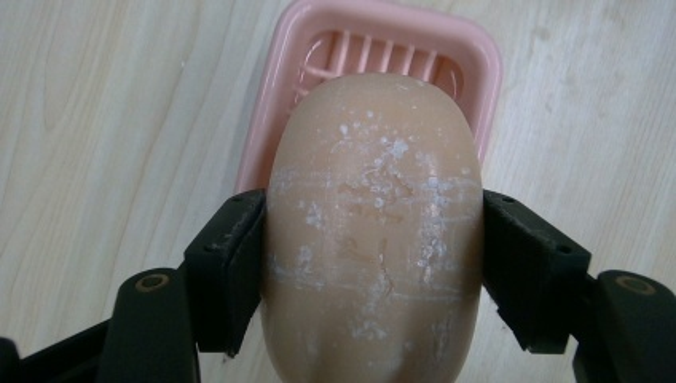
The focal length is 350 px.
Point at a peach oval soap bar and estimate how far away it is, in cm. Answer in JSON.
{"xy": [373, 229], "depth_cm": 7.3}
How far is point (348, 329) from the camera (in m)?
0.071
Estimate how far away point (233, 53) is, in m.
0.159
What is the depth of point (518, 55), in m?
0.154
